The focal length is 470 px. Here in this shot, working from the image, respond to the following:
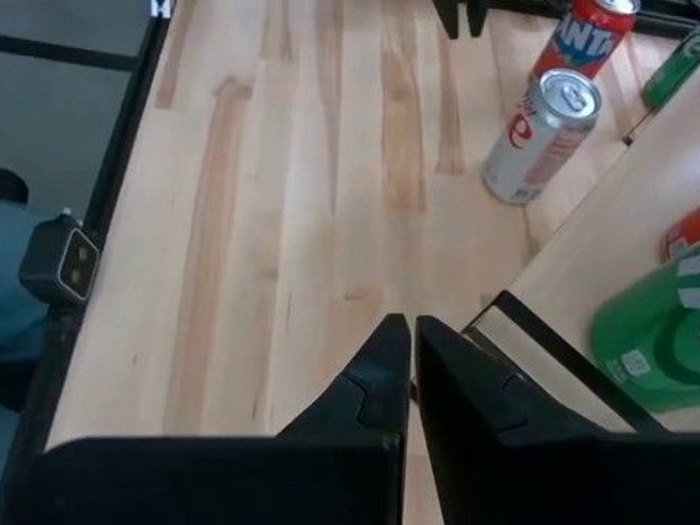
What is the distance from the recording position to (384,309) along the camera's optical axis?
40.0 centimetres

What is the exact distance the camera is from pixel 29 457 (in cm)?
32.2

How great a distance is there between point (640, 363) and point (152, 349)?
320 mm

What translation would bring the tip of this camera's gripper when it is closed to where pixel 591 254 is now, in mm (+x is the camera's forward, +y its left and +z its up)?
(166, -128, 22)

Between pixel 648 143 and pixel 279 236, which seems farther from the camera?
pixel 279 236

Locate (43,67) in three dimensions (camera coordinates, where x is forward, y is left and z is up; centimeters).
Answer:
(151.6, 95.6, 60.8)

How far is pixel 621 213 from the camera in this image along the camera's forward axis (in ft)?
0.958

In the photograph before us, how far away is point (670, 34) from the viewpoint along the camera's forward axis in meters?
0.627

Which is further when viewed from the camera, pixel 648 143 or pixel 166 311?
pixel 166 311

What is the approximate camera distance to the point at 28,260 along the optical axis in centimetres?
32.6

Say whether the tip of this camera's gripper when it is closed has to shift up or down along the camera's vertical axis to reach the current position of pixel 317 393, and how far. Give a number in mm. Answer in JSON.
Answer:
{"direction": "down", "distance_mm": 82}

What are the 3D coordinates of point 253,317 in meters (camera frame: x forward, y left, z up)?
(0.383, 0.076, -0.043)

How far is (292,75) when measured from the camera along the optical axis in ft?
1.657

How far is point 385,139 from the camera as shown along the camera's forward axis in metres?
0.483

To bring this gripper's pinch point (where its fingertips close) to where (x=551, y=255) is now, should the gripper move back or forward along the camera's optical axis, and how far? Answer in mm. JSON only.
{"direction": "forward", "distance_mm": 162}

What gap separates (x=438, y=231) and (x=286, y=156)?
16.1 centimetres

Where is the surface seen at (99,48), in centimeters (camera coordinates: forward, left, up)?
(158.1, 81.7, 70.0)

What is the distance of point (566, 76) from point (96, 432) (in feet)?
1.462

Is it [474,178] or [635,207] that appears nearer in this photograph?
[635,207]

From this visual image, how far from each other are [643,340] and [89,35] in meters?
1.886

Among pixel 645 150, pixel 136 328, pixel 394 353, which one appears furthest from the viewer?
pixel 136 328

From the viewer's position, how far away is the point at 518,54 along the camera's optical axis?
57.2 centimetres

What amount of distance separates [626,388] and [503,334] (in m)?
0.064

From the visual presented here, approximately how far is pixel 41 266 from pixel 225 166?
0.174 meters

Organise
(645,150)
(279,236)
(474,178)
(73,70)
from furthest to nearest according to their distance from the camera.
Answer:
1. (73,70)
2. (474,178)
3. (279,236)
4. (645,150)

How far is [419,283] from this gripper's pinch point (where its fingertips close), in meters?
0.310

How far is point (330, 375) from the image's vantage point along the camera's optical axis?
37.0cm
